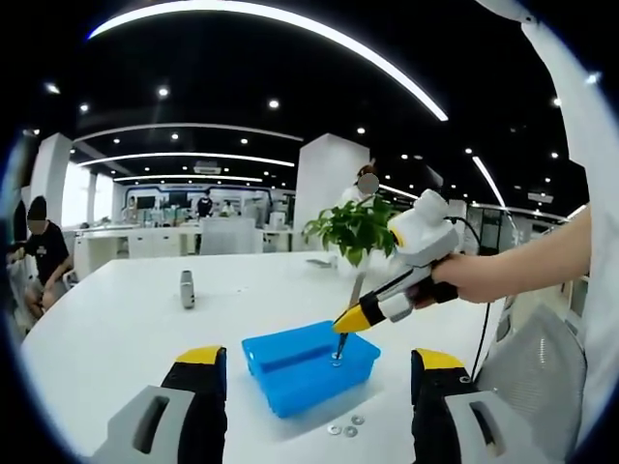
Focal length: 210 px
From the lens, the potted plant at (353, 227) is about 713 millimetres away.
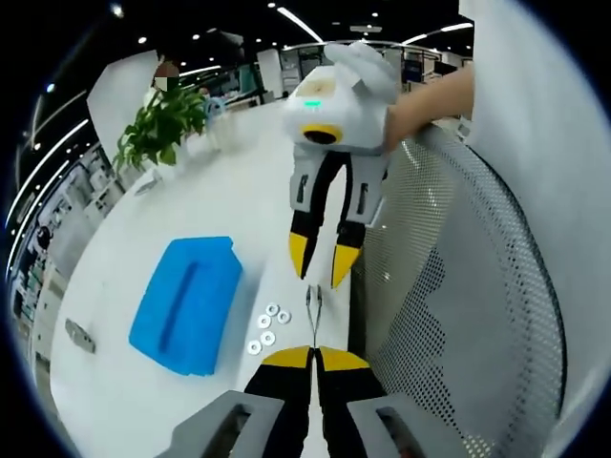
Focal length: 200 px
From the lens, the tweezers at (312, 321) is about 208 millimetres away.
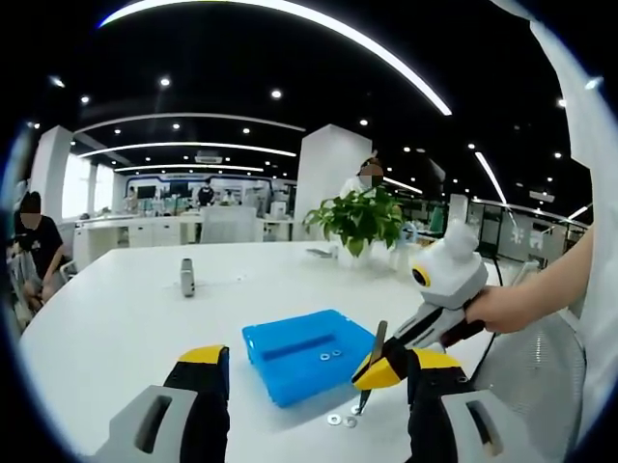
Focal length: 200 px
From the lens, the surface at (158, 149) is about 3451 millimetres away.
